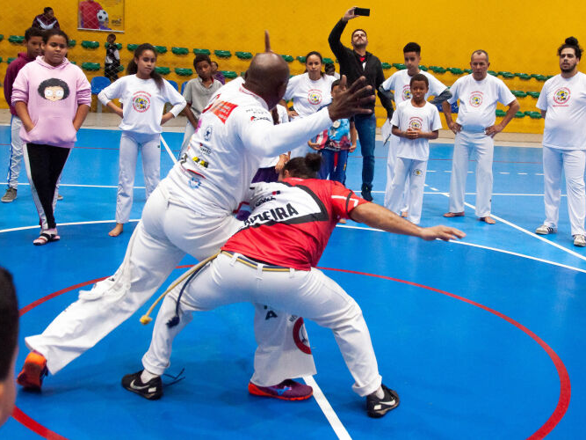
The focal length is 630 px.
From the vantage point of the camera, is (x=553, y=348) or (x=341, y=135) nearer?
(x=553, y=348)

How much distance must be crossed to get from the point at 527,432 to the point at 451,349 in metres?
1.14

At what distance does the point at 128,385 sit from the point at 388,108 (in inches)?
281

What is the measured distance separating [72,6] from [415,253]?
49.5 feet

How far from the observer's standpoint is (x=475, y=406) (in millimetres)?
3985

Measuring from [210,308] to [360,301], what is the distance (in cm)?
219

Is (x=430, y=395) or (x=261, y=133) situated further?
(x=430, y=395)

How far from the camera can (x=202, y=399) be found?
3916 mm

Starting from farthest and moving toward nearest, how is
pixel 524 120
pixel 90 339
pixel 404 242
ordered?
1. pixel 524 120
2. pixel 404 242
3. pixel 90 339

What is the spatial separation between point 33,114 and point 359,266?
3.78m

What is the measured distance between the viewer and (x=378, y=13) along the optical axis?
827 inches

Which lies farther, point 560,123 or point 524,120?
point 524,120

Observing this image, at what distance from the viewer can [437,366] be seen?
451 cm

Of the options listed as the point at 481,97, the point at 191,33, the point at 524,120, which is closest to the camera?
the point at 481,97

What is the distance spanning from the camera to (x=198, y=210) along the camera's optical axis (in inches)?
147

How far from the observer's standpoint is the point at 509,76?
22347 mm

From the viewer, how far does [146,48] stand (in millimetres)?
7453

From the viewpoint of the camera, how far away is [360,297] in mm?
5766

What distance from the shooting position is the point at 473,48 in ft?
72.4

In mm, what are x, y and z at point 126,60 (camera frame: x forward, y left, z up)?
(18926, 5070, 4842)

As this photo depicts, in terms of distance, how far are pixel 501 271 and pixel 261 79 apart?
427 centimetres

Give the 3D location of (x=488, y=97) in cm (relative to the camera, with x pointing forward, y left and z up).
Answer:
(936, -290, 182)

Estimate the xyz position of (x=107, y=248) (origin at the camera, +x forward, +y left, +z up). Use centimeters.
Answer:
(686, 204, -31)
